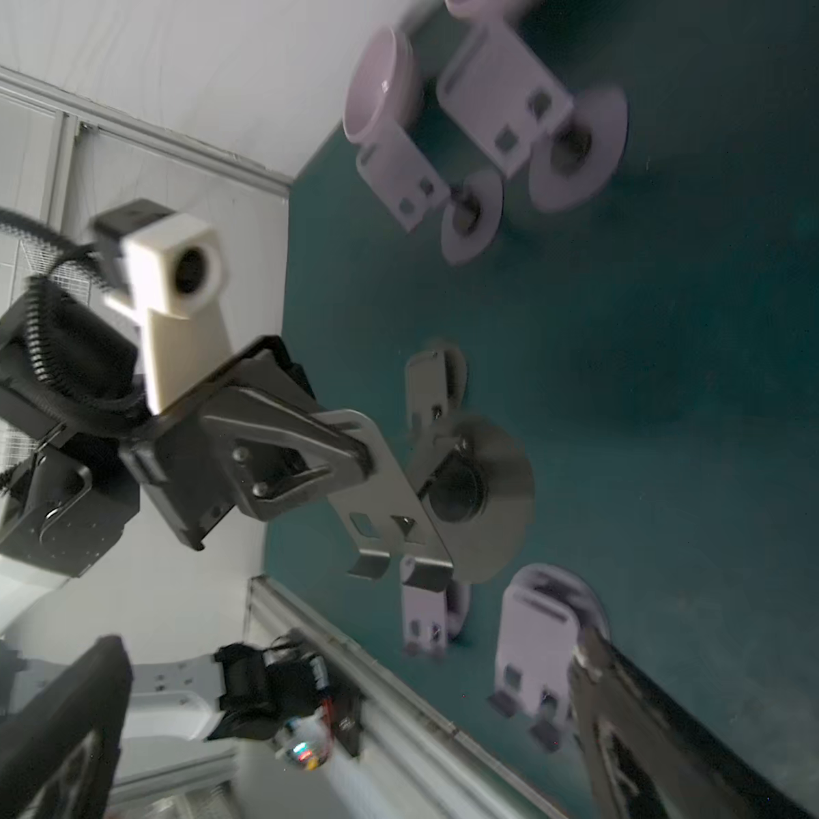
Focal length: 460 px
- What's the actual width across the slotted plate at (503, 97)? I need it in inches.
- I'd estimate 3.2in.
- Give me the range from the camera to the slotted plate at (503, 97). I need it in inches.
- 12.6in or so.
